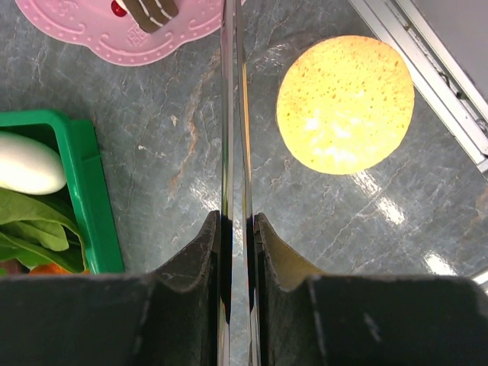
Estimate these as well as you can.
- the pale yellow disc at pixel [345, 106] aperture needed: 10.4 centimeters
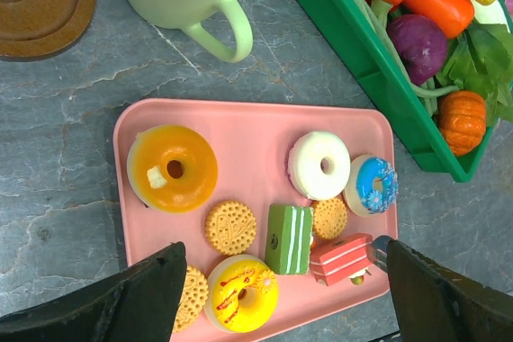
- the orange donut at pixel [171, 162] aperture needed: 6.6 centimeters
